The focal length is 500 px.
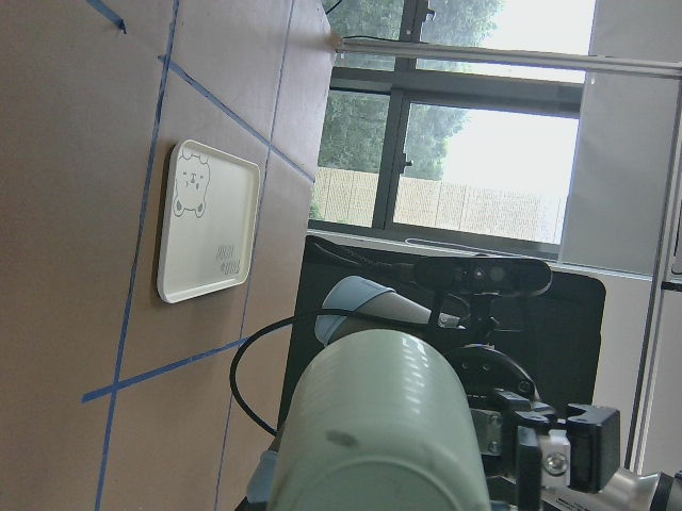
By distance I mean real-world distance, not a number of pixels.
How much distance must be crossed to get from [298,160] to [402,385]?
1.10 meters

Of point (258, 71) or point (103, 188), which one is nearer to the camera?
point (103, 188)

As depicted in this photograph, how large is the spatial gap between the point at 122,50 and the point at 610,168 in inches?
88.96

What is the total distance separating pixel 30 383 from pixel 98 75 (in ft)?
0.99

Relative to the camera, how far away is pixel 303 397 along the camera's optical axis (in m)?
0.15

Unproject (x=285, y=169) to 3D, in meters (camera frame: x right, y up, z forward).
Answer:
(-0.125, 0.197, 1.101)

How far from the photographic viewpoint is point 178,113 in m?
0.64

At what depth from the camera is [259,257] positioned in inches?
40.09

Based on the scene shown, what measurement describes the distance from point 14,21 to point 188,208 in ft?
1.10

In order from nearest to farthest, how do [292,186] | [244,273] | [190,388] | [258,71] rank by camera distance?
1. [190,388]
2. [258,71]
3. [244,273]
4. [292,186]

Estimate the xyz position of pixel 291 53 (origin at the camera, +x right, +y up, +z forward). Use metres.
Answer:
(-0.104, 0.427, 1.034)

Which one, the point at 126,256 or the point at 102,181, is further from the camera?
the point at 126,256

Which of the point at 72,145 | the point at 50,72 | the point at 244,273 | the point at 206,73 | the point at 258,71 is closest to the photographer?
the point at 50,72

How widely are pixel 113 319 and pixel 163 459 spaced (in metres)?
0.28

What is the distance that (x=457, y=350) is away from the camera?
0.30 m

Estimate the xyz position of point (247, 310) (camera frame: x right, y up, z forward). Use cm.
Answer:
(-18.9, -10.5, 100.1)

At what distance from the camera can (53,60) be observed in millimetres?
428

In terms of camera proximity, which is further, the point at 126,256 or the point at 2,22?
the point at 126,256

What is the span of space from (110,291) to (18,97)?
22.7 cm

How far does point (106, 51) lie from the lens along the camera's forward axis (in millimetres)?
490

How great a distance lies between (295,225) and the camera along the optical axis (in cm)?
125.2

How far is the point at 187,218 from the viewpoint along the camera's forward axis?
0.70 m

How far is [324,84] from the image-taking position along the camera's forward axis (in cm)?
132.9
